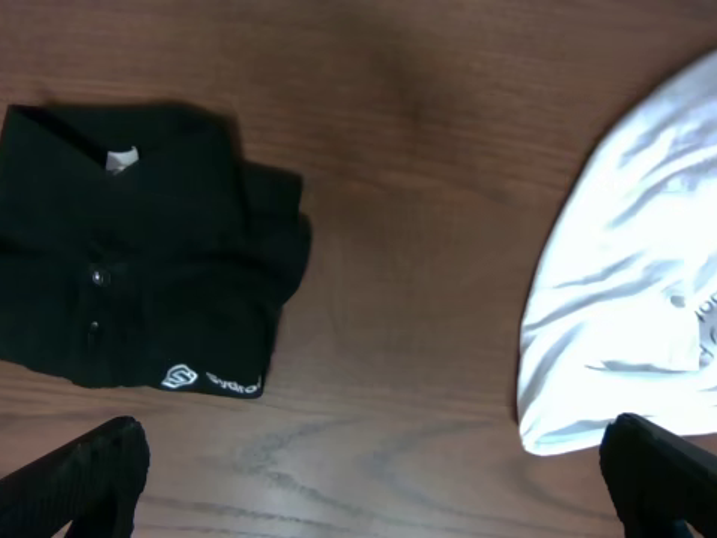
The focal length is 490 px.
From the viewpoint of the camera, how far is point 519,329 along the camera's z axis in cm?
39.4

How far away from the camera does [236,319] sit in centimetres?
33.1

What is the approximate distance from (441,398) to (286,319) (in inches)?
5.46

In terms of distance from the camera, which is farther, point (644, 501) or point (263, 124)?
point (263, 124)

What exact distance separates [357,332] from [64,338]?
20.3cm

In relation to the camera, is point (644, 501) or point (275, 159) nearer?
point (644, 501)

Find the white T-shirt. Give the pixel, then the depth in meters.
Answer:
(687, 254), 0.407 meters

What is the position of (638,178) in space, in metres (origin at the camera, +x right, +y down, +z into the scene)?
(0.244, -0.079, 0.411)

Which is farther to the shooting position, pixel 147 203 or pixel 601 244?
pixel 601 244

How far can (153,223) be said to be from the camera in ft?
1.14

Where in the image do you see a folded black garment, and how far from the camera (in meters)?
[121, 254], 0.339 meters

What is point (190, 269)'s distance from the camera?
341mm

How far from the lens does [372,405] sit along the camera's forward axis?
0.38 metres

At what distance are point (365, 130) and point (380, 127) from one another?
0.51 inches

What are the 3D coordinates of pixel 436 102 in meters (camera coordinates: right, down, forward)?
(0.068, -0.144, 0.416)

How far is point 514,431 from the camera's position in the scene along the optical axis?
0.38 meters

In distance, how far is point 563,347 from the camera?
15.44 inches

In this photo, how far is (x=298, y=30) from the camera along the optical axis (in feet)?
1.38

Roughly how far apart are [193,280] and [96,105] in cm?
18.7
